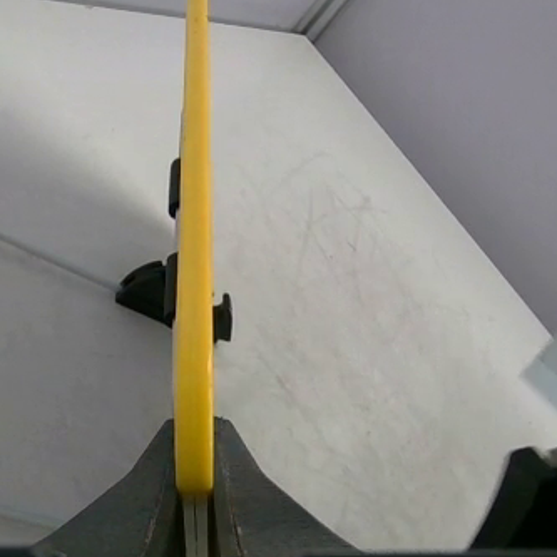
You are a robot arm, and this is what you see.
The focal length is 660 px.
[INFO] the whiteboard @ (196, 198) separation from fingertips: 5.4 cm
